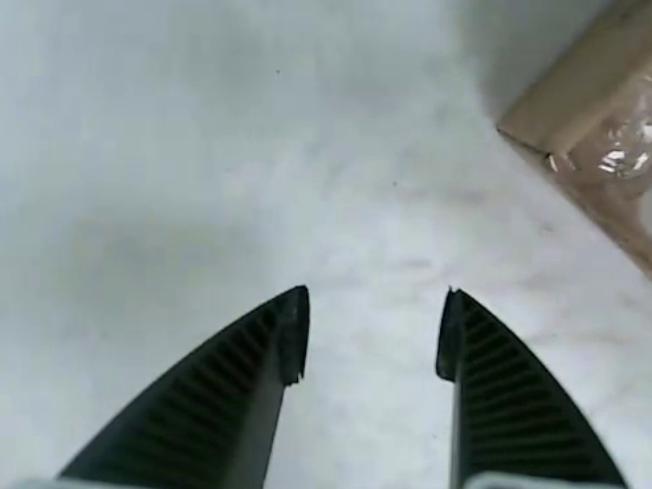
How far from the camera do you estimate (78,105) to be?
0.176 m

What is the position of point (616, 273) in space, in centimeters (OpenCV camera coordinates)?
(8.9, 0.9, 18.1)

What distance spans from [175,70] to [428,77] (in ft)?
0.235

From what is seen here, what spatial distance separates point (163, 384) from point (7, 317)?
11.9 cm

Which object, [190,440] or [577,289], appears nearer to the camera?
[190,440]

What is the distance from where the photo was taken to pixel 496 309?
0.186m

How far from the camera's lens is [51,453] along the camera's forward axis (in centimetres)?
21.0

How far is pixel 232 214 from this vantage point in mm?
182

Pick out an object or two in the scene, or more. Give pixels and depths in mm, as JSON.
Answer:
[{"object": "box", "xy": [614, 27], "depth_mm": 142}]

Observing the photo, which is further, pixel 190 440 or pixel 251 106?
pixel 251 106

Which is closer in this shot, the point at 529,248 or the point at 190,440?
the point at 190,440

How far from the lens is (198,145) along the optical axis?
0.581 ft

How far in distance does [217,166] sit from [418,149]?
59 millimetres

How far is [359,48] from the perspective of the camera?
6.58 inches

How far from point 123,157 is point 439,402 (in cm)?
12.5

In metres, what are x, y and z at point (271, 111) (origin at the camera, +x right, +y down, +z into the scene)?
(-0.016, -0.038, 0.173)

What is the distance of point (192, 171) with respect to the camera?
0.588 feet

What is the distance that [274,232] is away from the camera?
0.601ft
